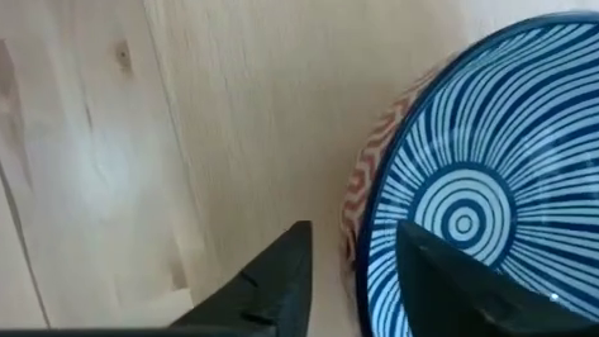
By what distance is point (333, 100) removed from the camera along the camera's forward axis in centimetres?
29.1

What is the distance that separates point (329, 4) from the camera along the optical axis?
28.6 cm

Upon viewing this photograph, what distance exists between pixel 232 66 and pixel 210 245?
0.394 feet

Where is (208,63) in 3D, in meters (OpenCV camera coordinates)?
(-0.059, -0.068, 0.274)

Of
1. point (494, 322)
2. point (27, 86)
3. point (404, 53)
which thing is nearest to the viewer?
point (494, 322)

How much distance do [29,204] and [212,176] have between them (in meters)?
0.109

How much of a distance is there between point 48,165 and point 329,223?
18.4cm

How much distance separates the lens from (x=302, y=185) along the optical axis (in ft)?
0.957

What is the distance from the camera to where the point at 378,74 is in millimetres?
296

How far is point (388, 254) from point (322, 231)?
0.499 ft

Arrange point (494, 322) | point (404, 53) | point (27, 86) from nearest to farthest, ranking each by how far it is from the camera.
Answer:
1. point (494, 322)
2. point (27, 86)
3. point (404, 53)

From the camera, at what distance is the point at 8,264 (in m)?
0.260

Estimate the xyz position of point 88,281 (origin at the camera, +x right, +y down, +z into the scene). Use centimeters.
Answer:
(-13.4, 7.2, 27.0)

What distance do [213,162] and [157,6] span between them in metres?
0.104

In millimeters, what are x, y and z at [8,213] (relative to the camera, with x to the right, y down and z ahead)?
(-175, 27, 257)

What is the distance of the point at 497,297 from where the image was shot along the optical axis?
66 millimetres

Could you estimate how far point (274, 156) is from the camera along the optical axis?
0.939 ft

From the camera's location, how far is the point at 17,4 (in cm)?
25.1

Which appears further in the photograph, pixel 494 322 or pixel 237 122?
pixel 237 122

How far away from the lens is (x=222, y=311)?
2.44 inches

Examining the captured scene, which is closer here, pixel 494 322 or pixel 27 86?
pixel 494 322

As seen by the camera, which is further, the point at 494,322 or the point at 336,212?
the point at 336,212

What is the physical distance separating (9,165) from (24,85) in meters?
0.048
